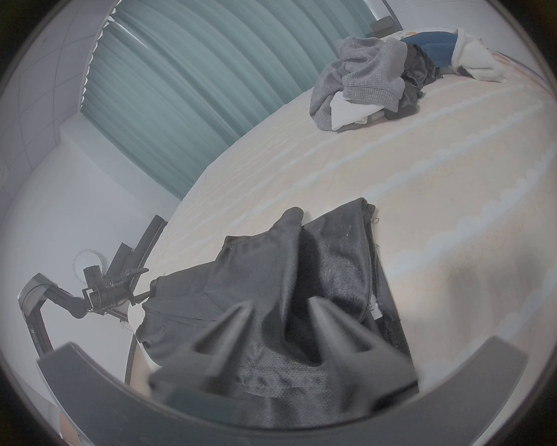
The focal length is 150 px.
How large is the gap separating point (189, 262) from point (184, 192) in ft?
7.749

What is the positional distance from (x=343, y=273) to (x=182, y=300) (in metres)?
0.279

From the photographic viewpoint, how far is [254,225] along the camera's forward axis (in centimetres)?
23.4

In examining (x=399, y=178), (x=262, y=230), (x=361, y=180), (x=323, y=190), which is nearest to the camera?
(x=399, y=178)

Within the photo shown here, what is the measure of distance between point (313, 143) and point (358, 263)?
25.8 cm

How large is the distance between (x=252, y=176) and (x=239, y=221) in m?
0.156

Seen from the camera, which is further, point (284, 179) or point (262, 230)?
point (284, 179)

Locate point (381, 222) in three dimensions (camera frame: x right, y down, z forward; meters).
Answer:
(0.090, 0.000, 0.118)

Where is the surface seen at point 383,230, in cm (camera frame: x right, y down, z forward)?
(8.9, 0.6, 11.3)

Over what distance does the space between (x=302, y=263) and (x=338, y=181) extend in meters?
0.110

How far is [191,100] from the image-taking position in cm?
112.9

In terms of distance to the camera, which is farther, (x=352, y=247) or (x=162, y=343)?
(x=162, y=343)

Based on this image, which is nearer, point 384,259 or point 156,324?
point 384,259

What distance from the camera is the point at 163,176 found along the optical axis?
1941 mm

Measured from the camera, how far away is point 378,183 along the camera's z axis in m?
0.139

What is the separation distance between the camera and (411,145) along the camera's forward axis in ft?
0.436

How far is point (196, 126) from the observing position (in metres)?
1.357

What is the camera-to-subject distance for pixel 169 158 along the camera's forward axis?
1.691 meters

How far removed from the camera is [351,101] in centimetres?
18.9

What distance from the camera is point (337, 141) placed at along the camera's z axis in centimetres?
23.1

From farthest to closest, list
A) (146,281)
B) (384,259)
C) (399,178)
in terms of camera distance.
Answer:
1. (146,281)
2. (399,178)
3. (384,259)

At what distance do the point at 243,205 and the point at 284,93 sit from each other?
52.55 inches

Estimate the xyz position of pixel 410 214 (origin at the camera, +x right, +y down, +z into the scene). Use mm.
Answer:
(110, -7, 104)
